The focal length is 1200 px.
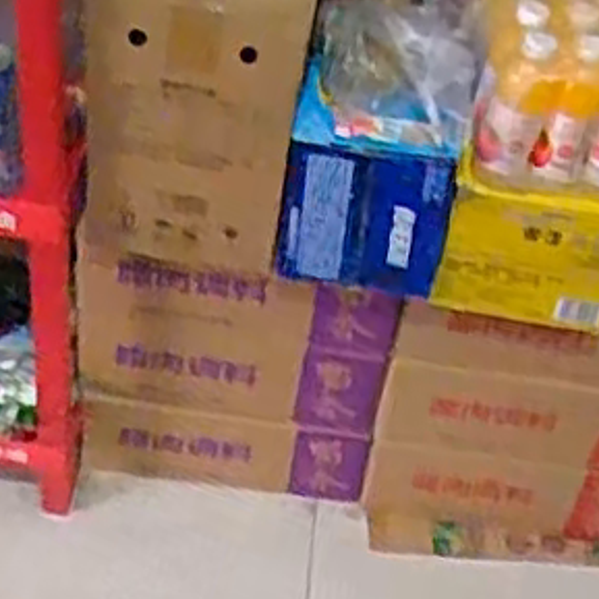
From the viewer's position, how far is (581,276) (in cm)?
124.2

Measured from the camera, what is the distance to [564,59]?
1068 mm

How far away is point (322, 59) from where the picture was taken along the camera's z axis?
3.727 ft

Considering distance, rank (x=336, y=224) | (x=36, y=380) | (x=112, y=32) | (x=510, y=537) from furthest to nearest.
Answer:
(x=510, y=537), (x=36, y=380), (x=336, y=224), (x=112, y=32)

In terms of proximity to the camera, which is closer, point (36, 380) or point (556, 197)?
point (556, 197)

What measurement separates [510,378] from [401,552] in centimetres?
31.3

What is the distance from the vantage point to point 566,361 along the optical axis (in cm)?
141.8

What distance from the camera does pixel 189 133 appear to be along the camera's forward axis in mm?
1161

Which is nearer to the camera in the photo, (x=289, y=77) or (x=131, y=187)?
(x=289, y=77)

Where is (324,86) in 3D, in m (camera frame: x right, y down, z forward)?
(0.024, -0.206, 1.146)

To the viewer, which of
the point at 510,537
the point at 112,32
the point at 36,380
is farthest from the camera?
the point at 510,537

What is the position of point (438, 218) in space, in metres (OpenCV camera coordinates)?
(0.138, -0.081, 1.192)

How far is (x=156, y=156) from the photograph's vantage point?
119.6cm

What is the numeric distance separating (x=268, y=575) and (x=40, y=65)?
71.5cm

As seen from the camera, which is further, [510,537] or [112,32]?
[510,537]

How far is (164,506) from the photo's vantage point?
1543 mm

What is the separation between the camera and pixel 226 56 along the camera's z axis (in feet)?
3.60

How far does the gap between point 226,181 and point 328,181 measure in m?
0.10

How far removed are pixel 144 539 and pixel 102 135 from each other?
0.57 meters

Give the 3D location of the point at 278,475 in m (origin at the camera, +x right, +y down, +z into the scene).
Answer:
(-0.027, 0.227, 1.579)

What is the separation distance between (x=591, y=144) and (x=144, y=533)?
76.3cm

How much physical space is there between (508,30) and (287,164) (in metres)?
0.25

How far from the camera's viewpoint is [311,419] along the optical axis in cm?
152.2
